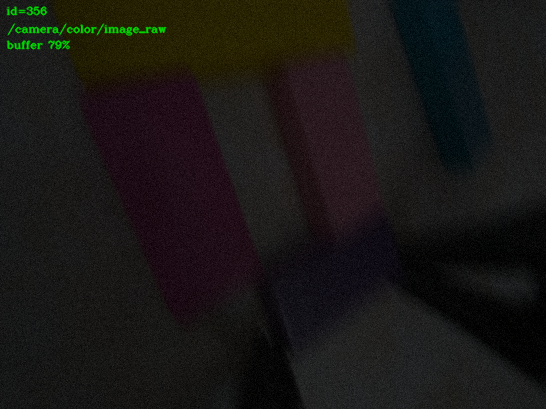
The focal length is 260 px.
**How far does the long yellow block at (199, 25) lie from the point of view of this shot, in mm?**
68

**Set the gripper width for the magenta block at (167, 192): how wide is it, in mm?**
27

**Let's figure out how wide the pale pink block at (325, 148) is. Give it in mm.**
31

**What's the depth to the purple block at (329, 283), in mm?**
92

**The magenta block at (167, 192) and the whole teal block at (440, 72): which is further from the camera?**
whole teal block

